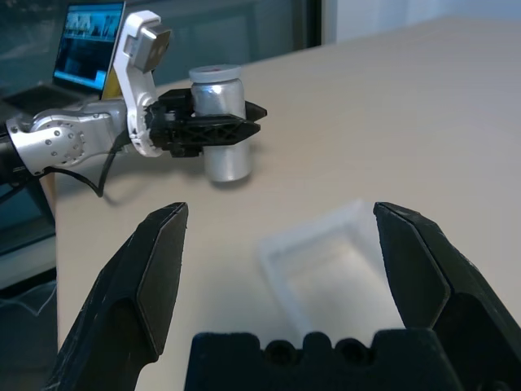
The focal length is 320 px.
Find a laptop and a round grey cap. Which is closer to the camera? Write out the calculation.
Laptop: at (91, 28), depth: about 70.3 cm
Round grey cap: at (212, 73), depth: about 30.8 cm
Compare the depths: 30.8 < 70.3
Closer to the camera: round grey cap
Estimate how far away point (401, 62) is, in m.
0.73
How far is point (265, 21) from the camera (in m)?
1.36
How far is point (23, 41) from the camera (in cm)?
98.1
